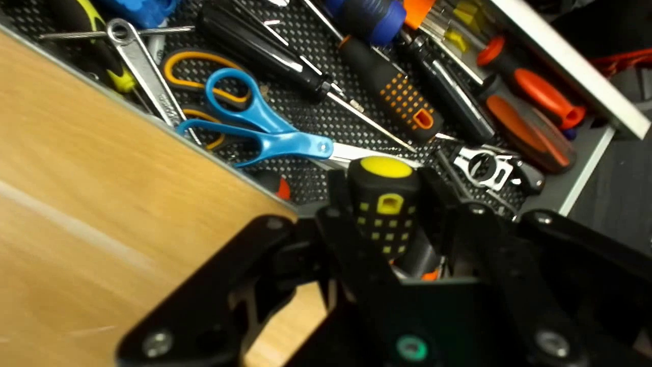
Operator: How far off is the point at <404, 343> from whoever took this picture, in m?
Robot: 0.067
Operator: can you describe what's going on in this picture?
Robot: a black gripper is reaching over a messy collection of hand tools and has a black and yellow handle between its fingers. around it there are screwdrivers, scissors with blue handles, a wrench and other bits and pieces. a light wooden surface fills the lower left.
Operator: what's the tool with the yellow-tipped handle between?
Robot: the black gripper fingers
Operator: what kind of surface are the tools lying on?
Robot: they're lying on a dark, textured liner that looks like the bottom of a drawer.
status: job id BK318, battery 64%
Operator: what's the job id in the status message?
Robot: BK318
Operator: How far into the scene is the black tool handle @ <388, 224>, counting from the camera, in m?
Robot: 0.154
